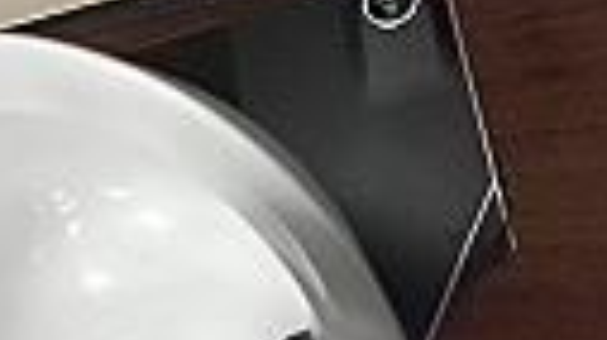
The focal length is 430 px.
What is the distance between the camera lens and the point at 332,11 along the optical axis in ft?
1.456

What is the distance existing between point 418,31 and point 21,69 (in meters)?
0.371

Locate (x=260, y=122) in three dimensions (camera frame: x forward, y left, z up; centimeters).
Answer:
(44.9, 4.5, 5.0)

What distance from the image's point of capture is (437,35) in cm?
41.3

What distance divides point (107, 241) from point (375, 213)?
0.280m

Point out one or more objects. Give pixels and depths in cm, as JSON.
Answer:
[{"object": "white bowl", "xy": [88, 227], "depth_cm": 15.5}]

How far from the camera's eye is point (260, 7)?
46.9 cm

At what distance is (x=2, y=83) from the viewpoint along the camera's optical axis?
4.60 inches

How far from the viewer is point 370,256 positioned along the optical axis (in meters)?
0.392

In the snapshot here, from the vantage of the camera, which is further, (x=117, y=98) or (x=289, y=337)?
(x=289, y=337)

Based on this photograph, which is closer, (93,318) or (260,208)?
(260,208)

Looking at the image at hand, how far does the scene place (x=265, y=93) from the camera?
0.452 meters

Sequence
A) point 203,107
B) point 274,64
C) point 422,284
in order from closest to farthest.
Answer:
point 203,107
point 422,284
point 274,64

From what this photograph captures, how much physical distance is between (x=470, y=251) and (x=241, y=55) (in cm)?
29.7

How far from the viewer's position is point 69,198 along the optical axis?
15.2 centimetres

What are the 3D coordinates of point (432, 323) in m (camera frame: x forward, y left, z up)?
(0.361, -0.104, -0.124)

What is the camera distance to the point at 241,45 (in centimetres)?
46.7

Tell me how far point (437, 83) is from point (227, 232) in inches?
12.31
